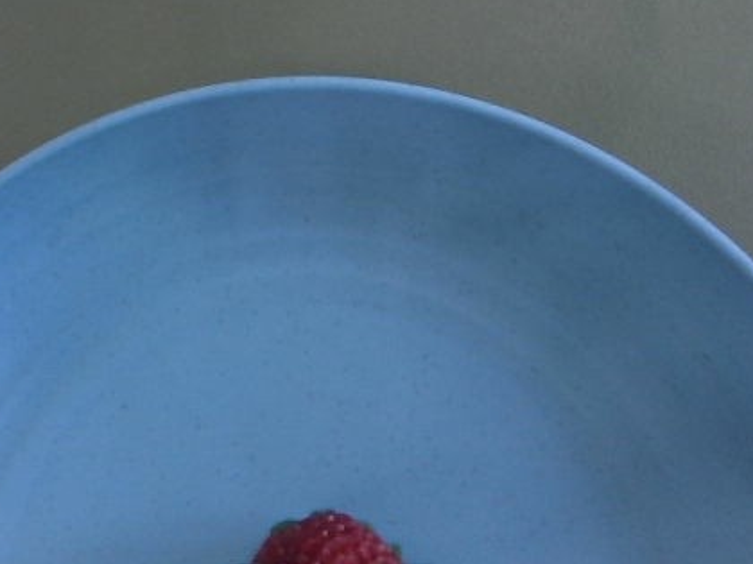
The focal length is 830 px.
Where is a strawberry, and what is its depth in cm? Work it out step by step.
Location: (323, 554)
Endpoints: (259, 552), (397, 552)
Apparent size = 397 - 259 = 138 px
True size ≈ 2.5 cm
Distance = focal length * true size / apparent size = 830 * 2.5 / 138 = 15.0 cm
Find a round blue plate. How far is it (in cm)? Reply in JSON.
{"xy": [244, 307], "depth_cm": 18.8}
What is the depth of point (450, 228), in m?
0.180
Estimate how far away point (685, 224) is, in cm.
15.7
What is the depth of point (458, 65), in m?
0.199
